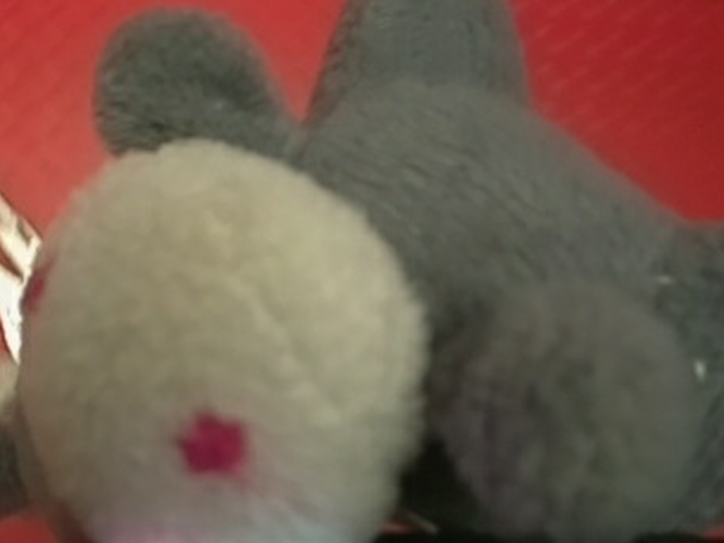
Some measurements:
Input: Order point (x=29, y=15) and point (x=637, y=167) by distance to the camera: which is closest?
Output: point (x=29, y=15)
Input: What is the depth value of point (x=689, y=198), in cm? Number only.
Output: 25.8
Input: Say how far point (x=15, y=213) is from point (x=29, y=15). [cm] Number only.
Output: 5.6
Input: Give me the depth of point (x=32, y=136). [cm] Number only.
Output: 20.5
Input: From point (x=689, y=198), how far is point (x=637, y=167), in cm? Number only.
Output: 2.0
